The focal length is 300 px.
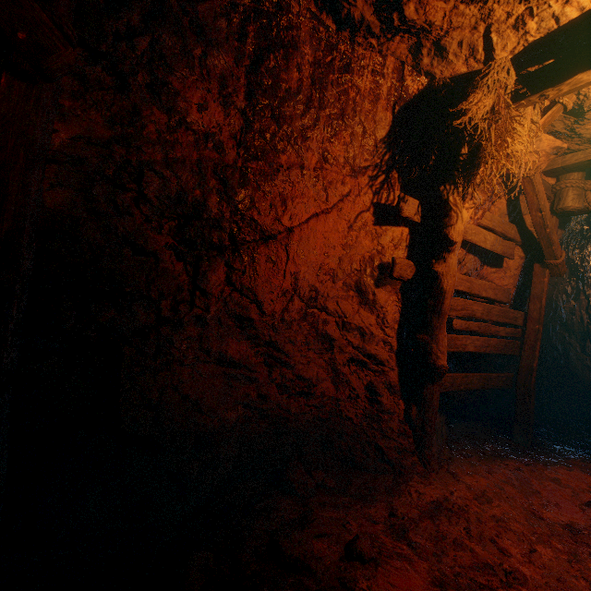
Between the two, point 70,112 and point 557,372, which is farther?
point 557,372

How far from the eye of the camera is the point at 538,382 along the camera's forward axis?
6.31 m

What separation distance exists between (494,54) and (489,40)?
5.3 inches

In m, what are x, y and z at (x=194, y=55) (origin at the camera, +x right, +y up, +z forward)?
(-0.82, 1.95, 2.40)

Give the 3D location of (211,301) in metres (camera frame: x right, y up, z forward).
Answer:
(-0.72, -0.05, 2.53)

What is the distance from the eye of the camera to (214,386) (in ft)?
8.83

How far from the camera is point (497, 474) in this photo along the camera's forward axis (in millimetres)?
3488

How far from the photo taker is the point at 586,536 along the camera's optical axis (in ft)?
8.80

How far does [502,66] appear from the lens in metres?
3.13

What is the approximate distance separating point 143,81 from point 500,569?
443cm

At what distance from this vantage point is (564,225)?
5.25 metres

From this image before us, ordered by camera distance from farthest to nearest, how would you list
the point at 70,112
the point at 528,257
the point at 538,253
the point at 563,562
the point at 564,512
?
the point at 528,257 > the point at 538,253 > the point at 564,512 > the point at 563,562 > the point at 70,112

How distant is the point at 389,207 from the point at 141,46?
275cm

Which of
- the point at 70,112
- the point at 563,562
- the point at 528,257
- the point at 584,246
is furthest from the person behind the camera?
the point at 584,246

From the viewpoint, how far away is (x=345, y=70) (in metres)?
3.07

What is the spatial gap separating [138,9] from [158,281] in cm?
201

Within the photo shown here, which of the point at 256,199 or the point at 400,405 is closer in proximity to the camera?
the point at 256,199

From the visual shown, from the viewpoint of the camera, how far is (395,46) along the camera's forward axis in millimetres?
3064

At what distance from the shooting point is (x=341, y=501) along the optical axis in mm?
2650

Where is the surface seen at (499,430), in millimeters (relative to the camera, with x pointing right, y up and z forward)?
(3537, -2350, 5133)

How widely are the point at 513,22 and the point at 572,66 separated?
0.68m

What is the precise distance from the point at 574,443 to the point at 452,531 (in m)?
4.50
